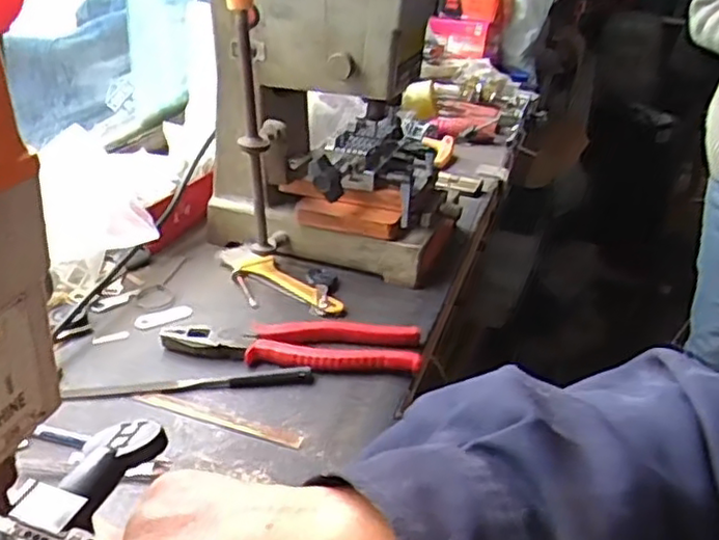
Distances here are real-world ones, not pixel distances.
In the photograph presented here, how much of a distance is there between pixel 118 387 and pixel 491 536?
1.128ft

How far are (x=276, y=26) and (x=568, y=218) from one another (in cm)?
105.5

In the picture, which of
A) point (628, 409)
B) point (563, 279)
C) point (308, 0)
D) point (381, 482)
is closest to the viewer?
point (381, 482)

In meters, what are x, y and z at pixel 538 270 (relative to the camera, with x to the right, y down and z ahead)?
(0.372, 0.001, 1.501)

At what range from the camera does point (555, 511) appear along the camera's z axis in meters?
0.234

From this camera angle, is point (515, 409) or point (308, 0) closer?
point (515, 409)

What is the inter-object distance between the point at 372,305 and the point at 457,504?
1.249ft

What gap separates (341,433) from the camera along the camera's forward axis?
47.4 cm

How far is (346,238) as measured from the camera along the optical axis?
24.69 inches

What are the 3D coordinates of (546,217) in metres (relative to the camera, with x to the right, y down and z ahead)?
(0.378, -0.106, 1.468)

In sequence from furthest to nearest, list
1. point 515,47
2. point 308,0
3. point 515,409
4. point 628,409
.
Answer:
point 515,47, point 308,0, point 628,409, point 515,409

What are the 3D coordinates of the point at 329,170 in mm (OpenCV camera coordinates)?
(-25, -81, 577)

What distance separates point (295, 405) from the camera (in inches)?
19.32

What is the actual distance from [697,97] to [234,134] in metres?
1.160

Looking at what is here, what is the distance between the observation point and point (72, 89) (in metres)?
0.690

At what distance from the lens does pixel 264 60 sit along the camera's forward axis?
1.931ft

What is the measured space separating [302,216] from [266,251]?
0.147 feet

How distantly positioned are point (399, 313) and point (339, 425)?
14.7 centimetres

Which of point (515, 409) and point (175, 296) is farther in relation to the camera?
point (175, 296)

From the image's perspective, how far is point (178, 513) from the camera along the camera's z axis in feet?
0.720

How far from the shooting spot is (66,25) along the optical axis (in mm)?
1036

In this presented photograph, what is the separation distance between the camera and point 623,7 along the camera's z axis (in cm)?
136.6

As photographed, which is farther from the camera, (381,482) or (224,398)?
(224,398)
